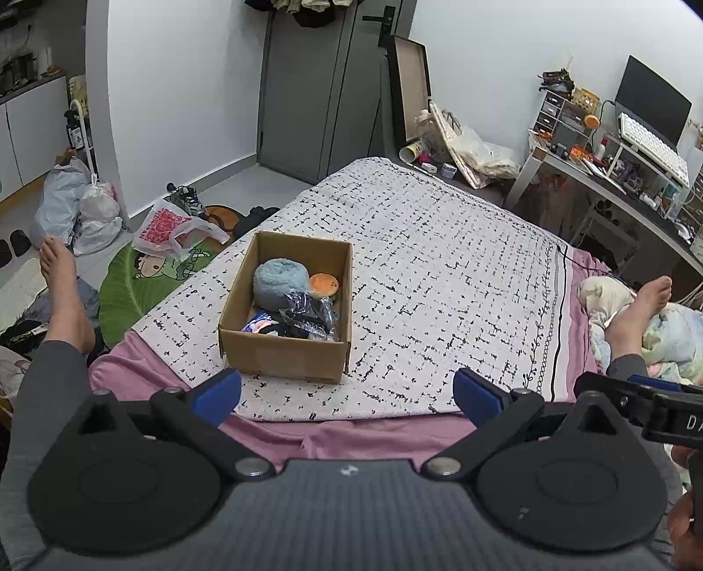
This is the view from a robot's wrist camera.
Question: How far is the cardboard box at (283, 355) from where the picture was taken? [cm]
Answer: 37.5

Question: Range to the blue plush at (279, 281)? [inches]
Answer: 17.6

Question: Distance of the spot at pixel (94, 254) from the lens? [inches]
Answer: 43.0

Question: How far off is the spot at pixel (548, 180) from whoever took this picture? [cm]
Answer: 103.9

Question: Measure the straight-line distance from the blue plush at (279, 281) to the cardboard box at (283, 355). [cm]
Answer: 11.7

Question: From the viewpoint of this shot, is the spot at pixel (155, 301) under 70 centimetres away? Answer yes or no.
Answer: No.

